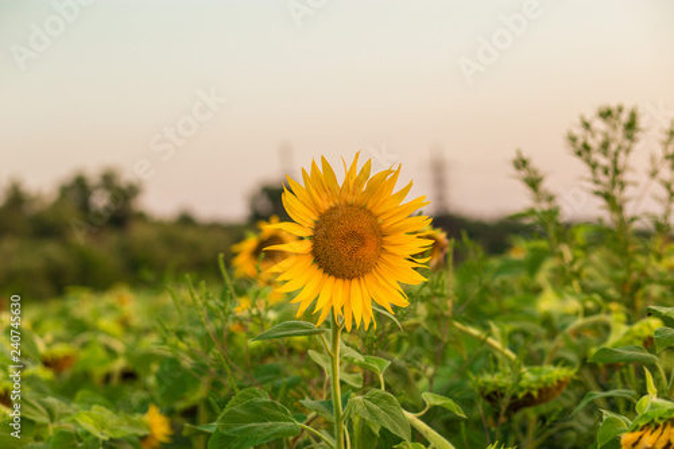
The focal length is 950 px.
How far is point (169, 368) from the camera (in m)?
1.853
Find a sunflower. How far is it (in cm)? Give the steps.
Pixel: (349, 242)
Endpoints: (347, 329), (356, 154)
Size in the image = √((356 - 347)² + (329 - 154)²) = 175 px
Actual size ≈ 24.7 cm
Depth = focal length × actual size / size in the image = 950 × 24.7 / 175 = 134.1 cm
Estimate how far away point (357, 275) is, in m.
1.352
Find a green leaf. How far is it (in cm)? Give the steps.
Pixel: (259, 421)
Endpoints: (219, 418), (295, 422)
Size in the image = √((295 - 219)² + (422 - 418)²) = 76 px
Actual size ≈ 10.4 cm
Depth = focal length × actual size / size in the image = 950 × 10.4 / 76 = 130.0 cm
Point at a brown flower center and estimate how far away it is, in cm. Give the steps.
Pixel: (347, 242)
Endpoints: (343, 278), (351, 205)
Size in the image = √((351 - 343)² + (278 - 205)²) = 73 px
Actual size ≈ 10.3 cm
Depth = focal length × actual size / size in the image = 950 × 10.3 / 73 = 134.0 cm
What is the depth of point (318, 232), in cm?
134.7
